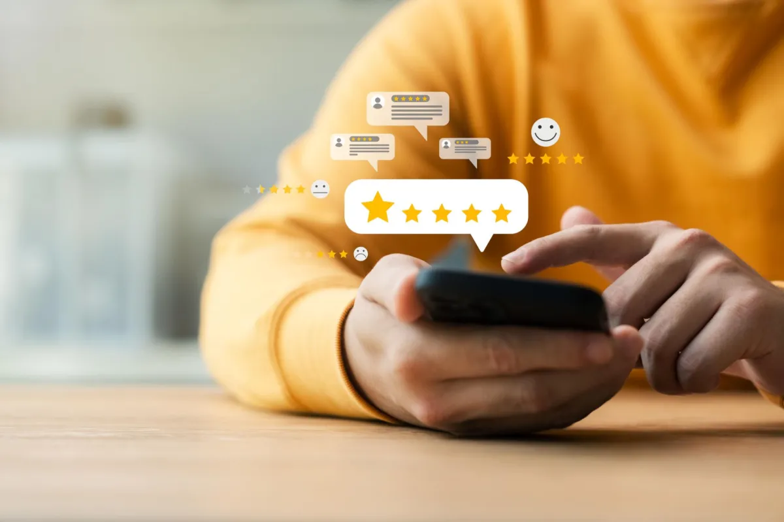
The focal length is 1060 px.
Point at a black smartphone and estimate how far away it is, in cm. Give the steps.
Pixel: (509, 300)
Endpoints: (417, 291), (605, 313)
Apparent span = √((605 - 417)² + (313 - 291)²) = 189 px
Physical span ≈ 10.5 cm
Depth = focal length × physical span / apparent span = 1060 × 10.5 / 189 = 58.9 cm
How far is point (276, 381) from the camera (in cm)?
82.1
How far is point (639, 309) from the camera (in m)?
0.71
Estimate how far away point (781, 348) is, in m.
0.71
